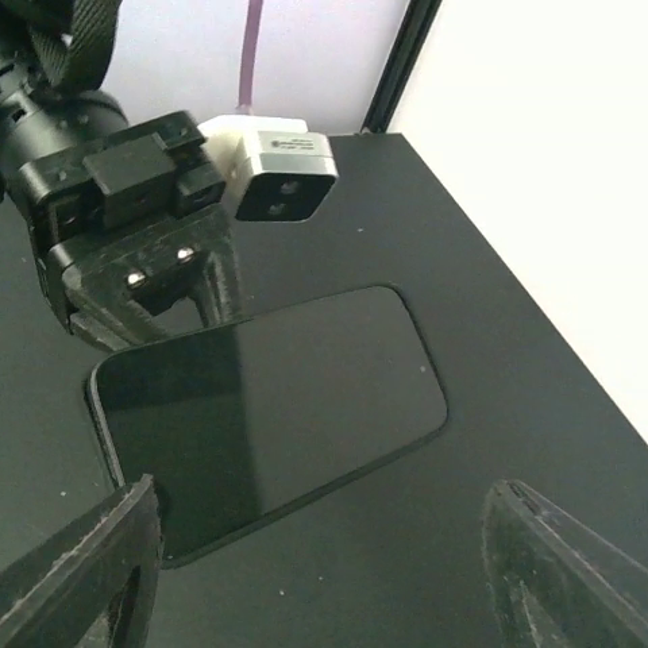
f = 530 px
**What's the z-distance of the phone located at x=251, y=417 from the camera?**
about 19 cm

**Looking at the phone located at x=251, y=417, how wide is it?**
about 7 cm

